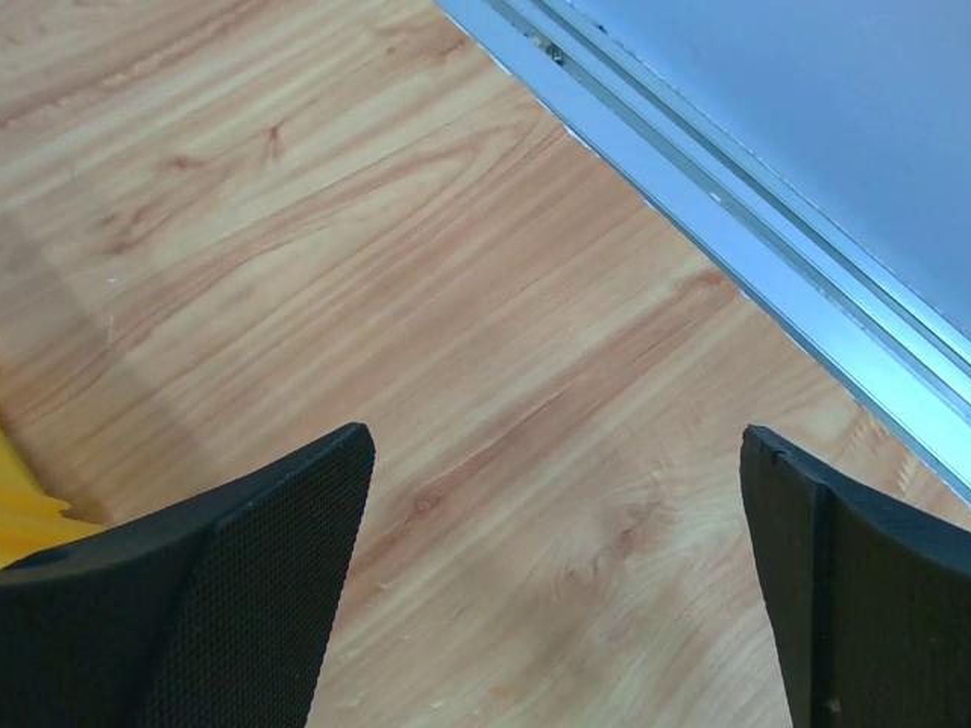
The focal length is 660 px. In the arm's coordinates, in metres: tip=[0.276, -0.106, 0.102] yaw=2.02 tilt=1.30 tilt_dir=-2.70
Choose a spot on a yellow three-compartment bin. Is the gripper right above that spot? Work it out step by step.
Yellow three-compartment bin: pixel (3, 519)
Going straight down, the gripper lands at: (560, 518)
Error right in the image ≈ -0.148 m
Error up in the image ≈ -0.011 m
Image right, in the arm's axes = (cos(yaw), sin(yaw)) = (cos(2.02), sin(2.02)) = (-0.434, 0.901)
Image up, in the arm's axes = (-sin(yaw), cos(yaw)) = (-0.901, -0.434)
Move = error right · image right + error up · image up = -0.148 · (-0.434, 0.901) + (-0.011) · (-0.901, -0.434) = (0.074, -0.129) m
Target = tip + move = (0.276, -0.106) + (0.074, -0.129) = (0.350, -0.235) m
Length of the move = √(0.074² + (-0.129)²) = 0.149 m
Lined up (within 0.02 m)? 0.149 ≥ 0.02, so no
